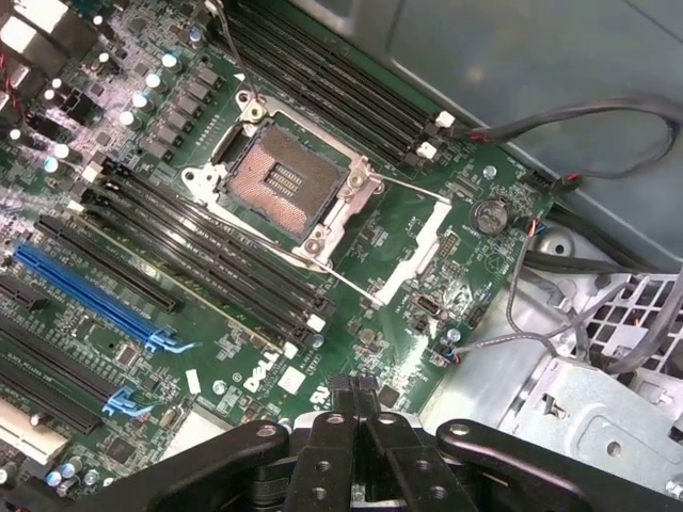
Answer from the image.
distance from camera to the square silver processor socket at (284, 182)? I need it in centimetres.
24.7 centimeters
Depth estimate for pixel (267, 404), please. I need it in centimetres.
24.6 centimeters
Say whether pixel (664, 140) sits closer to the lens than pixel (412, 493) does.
no
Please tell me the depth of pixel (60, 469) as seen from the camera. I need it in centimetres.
23.3 centimeters
